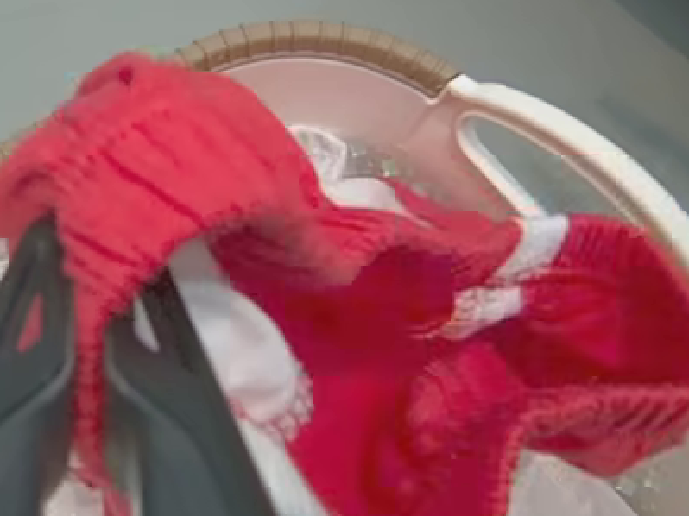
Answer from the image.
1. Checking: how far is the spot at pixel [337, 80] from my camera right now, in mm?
282
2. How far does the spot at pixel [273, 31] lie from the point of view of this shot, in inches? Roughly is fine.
11
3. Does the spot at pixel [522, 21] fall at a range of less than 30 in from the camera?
yes
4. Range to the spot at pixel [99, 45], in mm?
420
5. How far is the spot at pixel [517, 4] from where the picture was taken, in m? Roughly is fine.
0.47
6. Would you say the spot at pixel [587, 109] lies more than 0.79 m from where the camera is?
no
